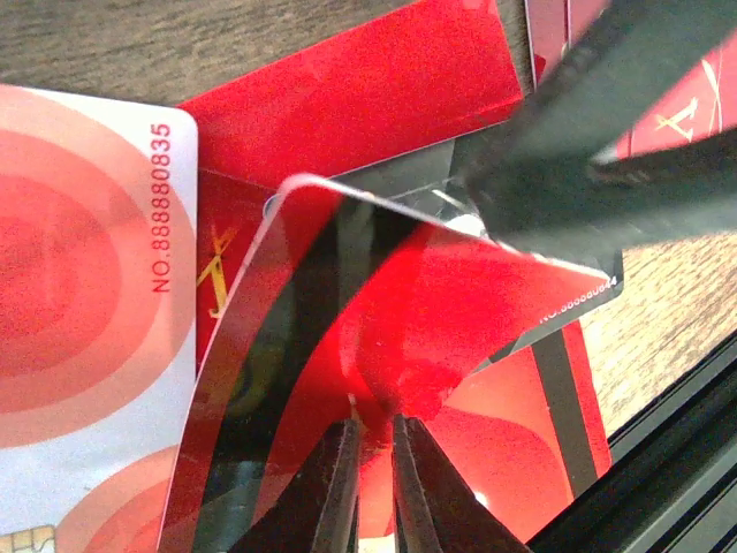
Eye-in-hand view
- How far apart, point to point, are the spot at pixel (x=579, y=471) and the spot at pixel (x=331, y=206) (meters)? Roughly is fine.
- ~0.11 meters
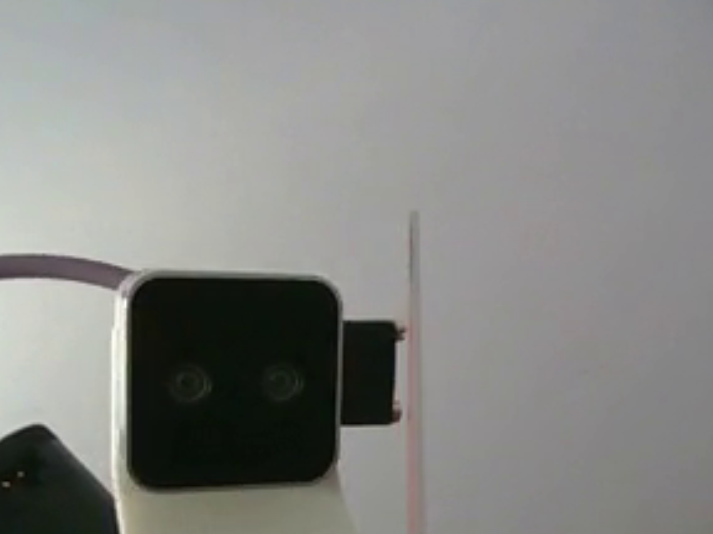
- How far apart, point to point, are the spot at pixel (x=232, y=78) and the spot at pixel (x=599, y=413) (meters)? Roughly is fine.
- ~0.39 meters
